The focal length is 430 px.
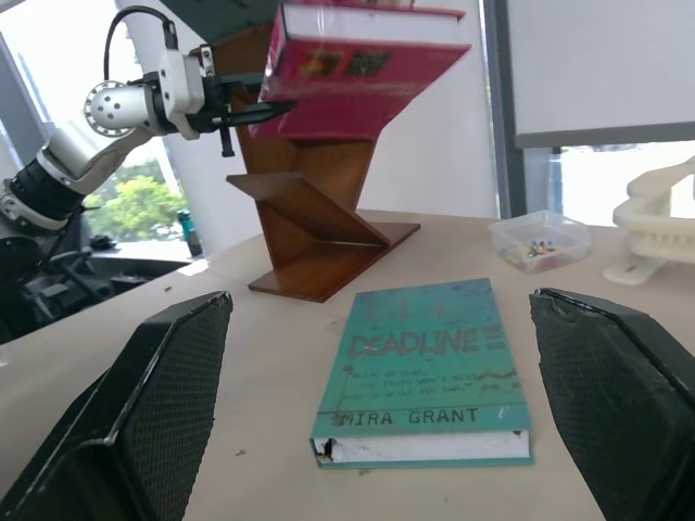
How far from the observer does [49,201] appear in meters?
0.430

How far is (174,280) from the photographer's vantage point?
0.773m

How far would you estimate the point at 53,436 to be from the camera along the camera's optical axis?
0.058 m

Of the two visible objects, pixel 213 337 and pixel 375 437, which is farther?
pixel 375 437

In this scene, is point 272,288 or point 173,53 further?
point 272,288

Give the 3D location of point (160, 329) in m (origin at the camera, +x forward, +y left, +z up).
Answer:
(0.074, 0.032, -0.012)

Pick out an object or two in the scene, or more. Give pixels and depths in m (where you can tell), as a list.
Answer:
- pink book (365, 72): 0.384 m
- bookshelf (316, 218)

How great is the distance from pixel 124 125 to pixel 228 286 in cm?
32.8

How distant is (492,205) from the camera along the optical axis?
87.0 cm

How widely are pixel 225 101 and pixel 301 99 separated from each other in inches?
2.99

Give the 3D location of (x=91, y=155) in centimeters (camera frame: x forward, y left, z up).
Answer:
(41.1, 24.3, 10.3)

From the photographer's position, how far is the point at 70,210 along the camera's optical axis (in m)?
0.450

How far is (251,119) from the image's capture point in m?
0.414

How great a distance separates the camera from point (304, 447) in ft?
1.106

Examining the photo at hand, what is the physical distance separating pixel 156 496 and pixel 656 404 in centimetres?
7.5

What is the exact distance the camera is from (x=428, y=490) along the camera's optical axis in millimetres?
276

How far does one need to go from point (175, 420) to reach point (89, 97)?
1.446 feet

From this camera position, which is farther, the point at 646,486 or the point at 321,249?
the point at 321,249
